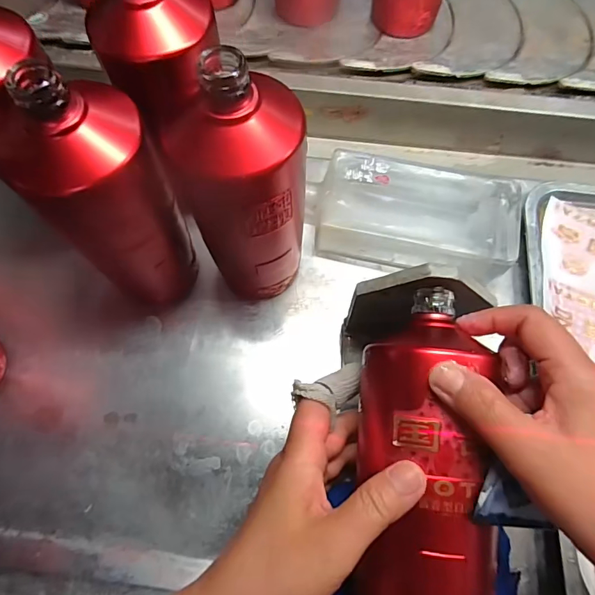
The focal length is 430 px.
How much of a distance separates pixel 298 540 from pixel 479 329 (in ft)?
0.513

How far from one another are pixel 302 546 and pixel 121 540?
0.193 meters

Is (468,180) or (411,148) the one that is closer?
(468,180)

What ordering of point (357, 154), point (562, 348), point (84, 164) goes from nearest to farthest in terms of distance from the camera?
point (562, 348) → point (84, 164) → point (357, 154)

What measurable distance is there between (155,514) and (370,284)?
0.241 metres

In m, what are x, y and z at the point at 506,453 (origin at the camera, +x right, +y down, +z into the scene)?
(0.099, 0.074, 0.203)

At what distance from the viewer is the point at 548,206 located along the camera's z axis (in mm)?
425

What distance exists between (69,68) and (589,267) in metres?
0.538

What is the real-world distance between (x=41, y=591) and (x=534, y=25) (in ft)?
2.361

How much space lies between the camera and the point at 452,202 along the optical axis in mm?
381

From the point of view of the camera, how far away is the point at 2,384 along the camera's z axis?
0.370m

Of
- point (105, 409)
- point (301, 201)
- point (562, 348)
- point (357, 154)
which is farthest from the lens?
point (357, 154)

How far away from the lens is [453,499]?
219 mm

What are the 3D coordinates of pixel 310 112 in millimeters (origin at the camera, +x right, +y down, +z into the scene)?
(14, -199, 464)

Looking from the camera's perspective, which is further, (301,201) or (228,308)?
(228,308)

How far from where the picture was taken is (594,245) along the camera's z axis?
41.2 cm

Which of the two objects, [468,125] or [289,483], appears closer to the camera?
[289,483]

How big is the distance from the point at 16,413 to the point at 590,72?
0.648 meters

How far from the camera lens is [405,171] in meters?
0.394

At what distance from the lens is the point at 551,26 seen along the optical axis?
49.5 centimetres

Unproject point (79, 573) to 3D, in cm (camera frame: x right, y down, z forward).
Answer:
(-15.9, 20.0, 31.2)

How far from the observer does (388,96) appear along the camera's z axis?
1.449 ft

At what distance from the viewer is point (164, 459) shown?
345 mm
